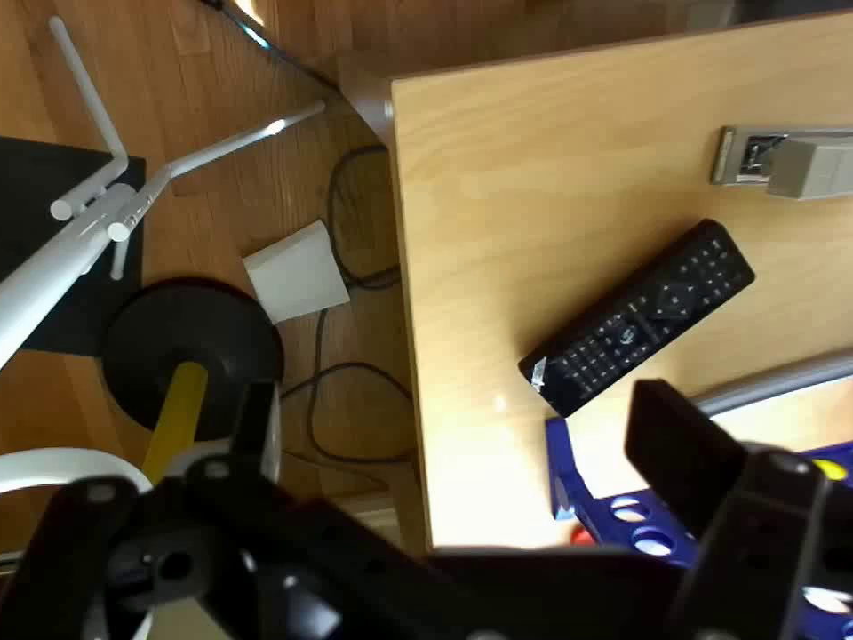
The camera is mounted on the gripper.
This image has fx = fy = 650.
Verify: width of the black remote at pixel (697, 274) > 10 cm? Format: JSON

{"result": false}

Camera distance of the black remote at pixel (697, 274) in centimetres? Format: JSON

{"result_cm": 44.8}

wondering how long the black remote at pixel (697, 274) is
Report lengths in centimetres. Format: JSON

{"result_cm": 16.4}

